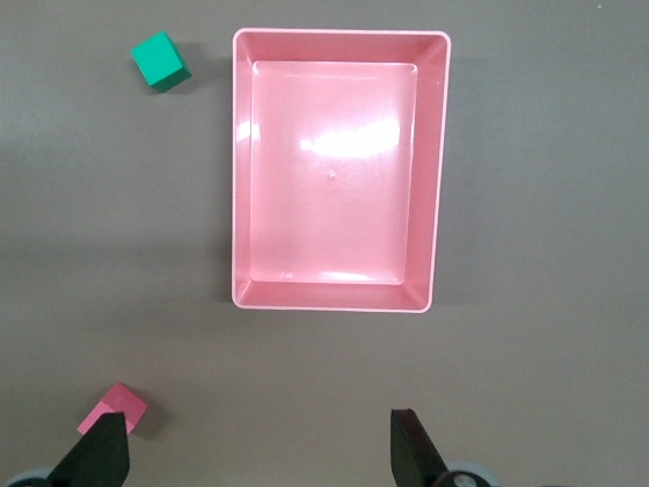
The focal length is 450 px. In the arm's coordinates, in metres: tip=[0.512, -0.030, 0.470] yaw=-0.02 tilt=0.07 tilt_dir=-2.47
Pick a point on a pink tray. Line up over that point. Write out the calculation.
Pink tray: pixel (245, 182)
Going straight down, the gripper lands at: (295, 242)
Offset right in the picture ≈ -0.064 m
Offset up in the picture ≈ 0.084 m
Picture right, in the arm's axes = (cos(yaw), sin(yaw)) = (cos(-0.02), sin(-0.02)) = (1.000, -0.020)
Picture up, in the arm's axes = (-sin(yaw), cos(yaw)) = (0.020, 1.000)
Move = offset right × picture right + offset up × picture up = -0.064 × (1.000, -0.020) + 0.084 × (0.020, 1.000) = (-0.062, 0.085) m
Goal = tip + move = (0.512, -0.030) + (-0.062, 0.085) = (0.450, 0.055) m
Length of the move = √((-0.062)² + 0.085²) = 0.105 m
Lined up already (within 0.02 m)? 0.105 ≥ 0.02, so no
